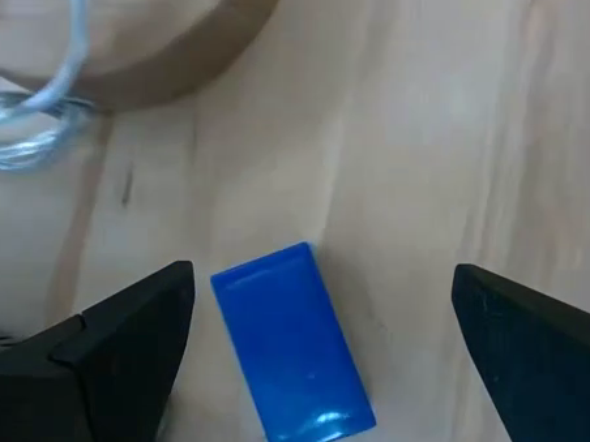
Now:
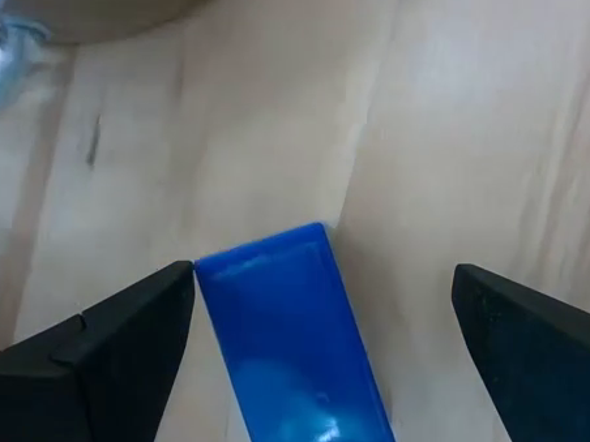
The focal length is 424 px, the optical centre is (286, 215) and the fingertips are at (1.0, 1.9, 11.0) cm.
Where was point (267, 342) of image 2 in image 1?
[269, 340]
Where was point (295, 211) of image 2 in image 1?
[287, 236]
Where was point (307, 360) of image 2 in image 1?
[301, 353]
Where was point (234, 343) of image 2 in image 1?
[243, 342]
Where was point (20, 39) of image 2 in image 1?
[73, 111]
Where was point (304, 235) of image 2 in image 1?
[294, 253]
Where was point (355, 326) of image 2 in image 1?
[338, 326]
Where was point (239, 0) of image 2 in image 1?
[239, 78]
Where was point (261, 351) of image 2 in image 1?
[265, 347]
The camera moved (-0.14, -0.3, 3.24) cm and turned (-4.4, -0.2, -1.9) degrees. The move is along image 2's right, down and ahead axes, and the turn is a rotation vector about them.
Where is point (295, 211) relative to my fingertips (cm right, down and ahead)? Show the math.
Same point in image 1: (287, 236)
Lens distortion: small
Without the rotation = (287, 236) rotated by (4.4, 0.2, 1.9) degrees = (288, 203)
Shift in y = 203 - 211 = -8 px, too small to triangulate
Depth by eye ~ 11.6 cm
Right of the camera = (x - centre x) * depth / focal length = (295 - 286) * 11.6 / 424 = 0.2 cm
Down from the camera = (y - centre y) * depth / focal length = (211 - 215) * 11.6 / 424 = -0.1 cm
From the fingertips = (right, down, depth) - fingertips = (0.2, -0.1, 11.6) - (1.0, 1.9, 11.0) = (-0.8, -2.0, 0.6) cm
Between the fingers? maybe
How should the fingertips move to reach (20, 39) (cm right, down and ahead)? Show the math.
Same point in image 1: (73, 111)
Lens distortion: small
Without the rotation = (73, 111) rotated by (4.4, 0.2, 1.9) degrees = (74, 69)
Shift in x = 74 - 20 = 54 px
Pixels from centre = 74 - 286 = -212 px
Depth = (focal length * move right - pixels from centre * move ahead) / shift = (424 * (-0.14) - (-212) * 3.24) / 54 = (-59.36 - (-686.88)) / 54 = 627.52 / 54 = 11.6 cm
Right of the camera = (x - centre x) * depth / focal length = (20 - 286) * 11.6 / 424 = -7.3 cm
Down from the camera = (y - centre y) * depth / focal length = (39 - 215) * 11.6 / 424 = -4.8 cm
From the fingertips = (right, down, depth) - fingertips = (-7.3, -4.8, 11.6) - (1.0, 1.9, 11.0) = (-8.3, -6.7, 0.6) cm
Between the fingers? no
